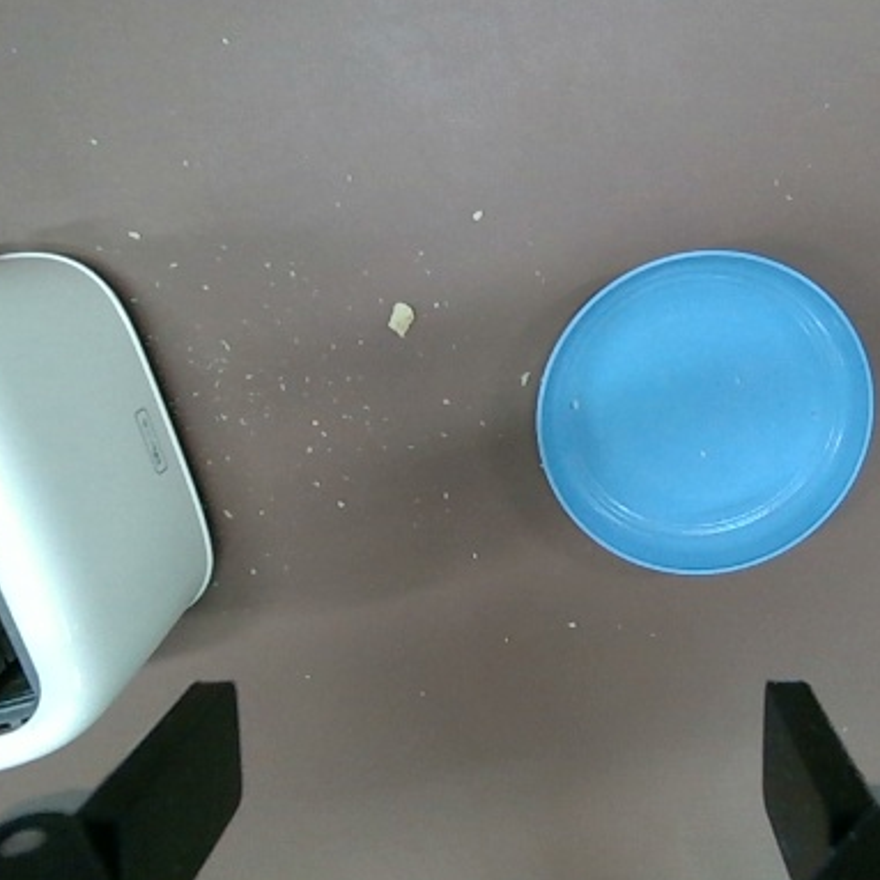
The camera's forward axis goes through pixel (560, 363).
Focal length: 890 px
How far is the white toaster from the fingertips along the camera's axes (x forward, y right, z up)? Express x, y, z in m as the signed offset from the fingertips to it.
0.227, -0.226, 0.035
